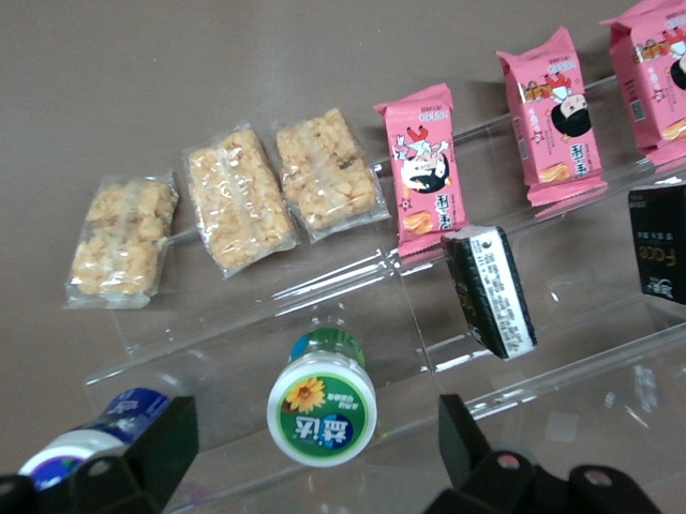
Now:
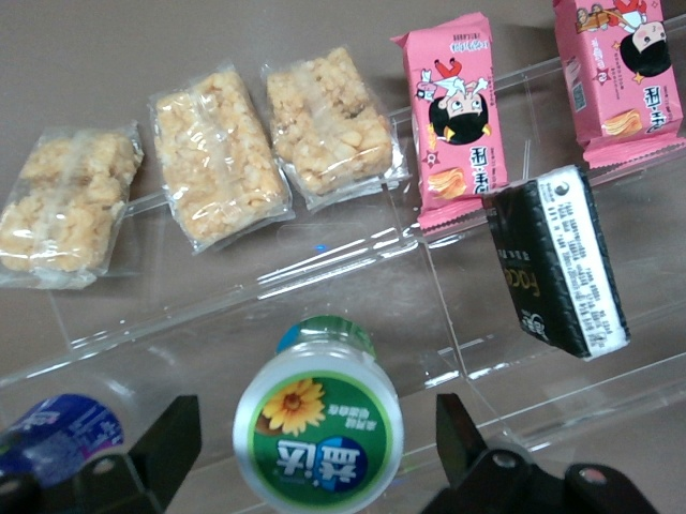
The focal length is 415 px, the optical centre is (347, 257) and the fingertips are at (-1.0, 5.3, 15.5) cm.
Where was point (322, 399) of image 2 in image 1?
[323, 390]
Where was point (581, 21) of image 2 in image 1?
[521, 95]
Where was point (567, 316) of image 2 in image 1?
[492, 330]
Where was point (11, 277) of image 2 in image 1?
[85, 300]
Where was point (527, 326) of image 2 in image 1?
[473, 334]
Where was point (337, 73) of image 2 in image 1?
[332, 131]
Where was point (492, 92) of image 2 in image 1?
[452, 150]
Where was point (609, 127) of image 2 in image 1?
[544, 176]
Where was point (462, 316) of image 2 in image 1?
[433, 321]
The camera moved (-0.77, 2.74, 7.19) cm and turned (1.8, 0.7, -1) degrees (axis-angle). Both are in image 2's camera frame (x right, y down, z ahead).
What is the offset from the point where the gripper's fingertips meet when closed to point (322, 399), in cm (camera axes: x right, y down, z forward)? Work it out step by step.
Same point in image 1: (323, 390)
Lens distortion: small
Without the rotation = (323, 390) rotated by (-1.8, -0.7, 1) degrees = (315, 404)
Parallax in x = 315 − 322 = -7 px, too small to triangulate
Estimated depth ≈ 12.9 cm
Right of the camera = (x − centre x) × depth / focal length = (322 − 347) × 12.9 / 415 = -0.8 cm
Down from the camera = (y − centre y) × depth / focal length = (399 − 257) × 12.9 / 415 = 4.4 cm
From the fingertips = (right, down, depth) − fingertips = (-0.8, 4.4, 12.9) − (-1.0, 5.3, 15.5) = (0.2, -0.9, -2.6) cm
Between the fingers? maybe
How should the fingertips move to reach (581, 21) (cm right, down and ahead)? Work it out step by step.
Same point in image 1: (521, 95)
Lens distortion: small
Without the rotation = (521, 95) rotated by (-1.8, -0.7, 1) degrees = (516, 114)
Parallax in y = 114 − 21 = 93 px
Pixels from centre = 114 − 257 = -143 px
Depth = (focal length × move down − pixels from centre × move ahead) / parallax = (415 × 2.74 − (-143) × 7.19) / 93 = (1137.1 − (-1028.17)) / 93 = 2165.27 / 93 = 23.3 cm
Right of the camera ≈ 13.3 cm
Down from the camera ≈ -13.5 cm
From the fingertips = (right, down, depth) − fingertips = (13.3, -13.5, 23.3) − (-1.0, 5.3, 15.5) = (14.3, -18.8, 7.8) cm
Between the fingers? no
